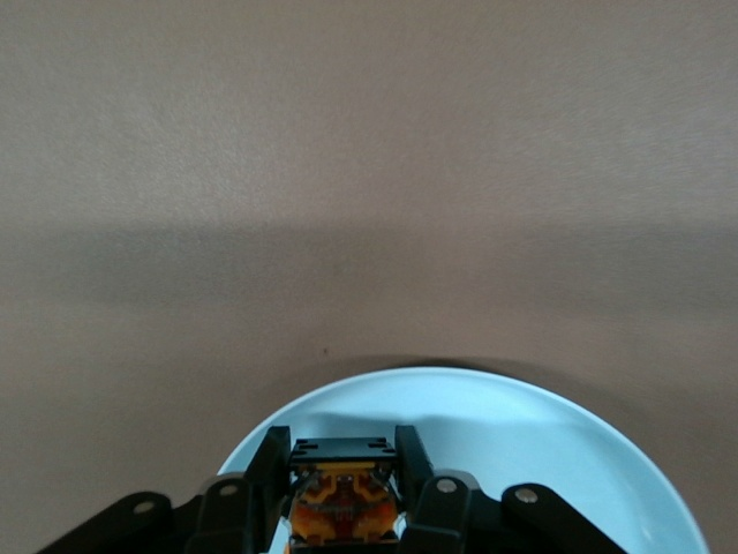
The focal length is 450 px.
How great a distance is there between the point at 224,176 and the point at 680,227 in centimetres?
15.1

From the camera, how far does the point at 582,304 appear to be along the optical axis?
14.7 centimetres

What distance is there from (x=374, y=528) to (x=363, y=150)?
11.5 centimetres

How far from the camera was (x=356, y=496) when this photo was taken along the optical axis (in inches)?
5.11

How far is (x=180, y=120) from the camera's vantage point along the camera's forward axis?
15.4 cm

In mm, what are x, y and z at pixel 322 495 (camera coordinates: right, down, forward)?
(-15, 62, 130)

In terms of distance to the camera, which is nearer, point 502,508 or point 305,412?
point 502,508

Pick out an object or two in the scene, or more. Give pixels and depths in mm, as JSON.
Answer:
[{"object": "orange switch", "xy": [343, 509], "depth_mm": 127}, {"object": "pale blue plate", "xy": [554, 451], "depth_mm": 151}]

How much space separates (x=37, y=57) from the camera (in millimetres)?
157

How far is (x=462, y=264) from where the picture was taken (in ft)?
0.492

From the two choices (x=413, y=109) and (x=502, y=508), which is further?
(x=413, y=109)

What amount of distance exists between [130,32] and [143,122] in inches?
1.17

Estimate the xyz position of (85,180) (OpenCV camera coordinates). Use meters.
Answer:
(-0.105, -0.037, 0.162)

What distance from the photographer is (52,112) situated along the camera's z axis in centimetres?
16.0

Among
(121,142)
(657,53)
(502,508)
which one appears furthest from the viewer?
(121,142)

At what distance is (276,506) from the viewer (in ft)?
0.452

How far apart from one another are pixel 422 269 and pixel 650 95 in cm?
8.8

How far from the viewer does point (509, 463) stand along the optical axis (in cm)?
15.4
